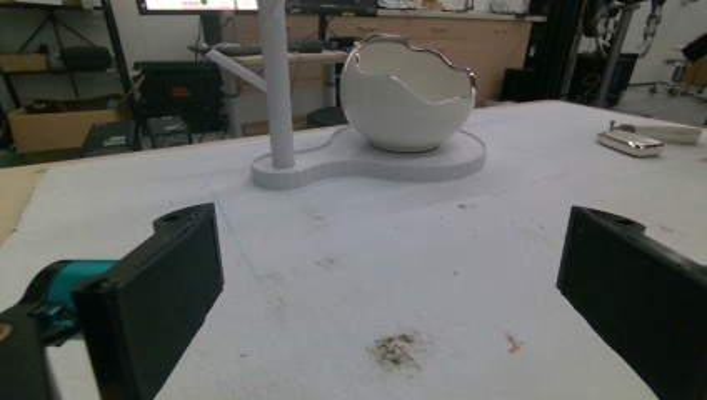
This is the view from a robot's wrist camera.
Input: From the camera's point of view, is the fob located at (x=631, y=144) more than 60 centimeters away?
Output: No.
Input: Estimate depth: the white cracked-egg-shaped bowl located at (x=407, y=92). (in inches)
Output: About 12.3 inches.
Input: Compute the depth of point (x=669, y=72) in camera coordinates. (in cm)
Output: About 432.7 centimeters.
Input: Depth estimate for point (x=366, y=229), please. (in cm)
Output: About 25.8 centimeters.
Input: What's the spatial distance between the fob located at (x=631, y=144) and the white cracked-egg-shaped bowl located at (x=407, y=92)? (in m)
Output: About 0.293 meters.
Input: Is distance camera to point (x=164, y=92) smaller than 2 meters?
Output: No.
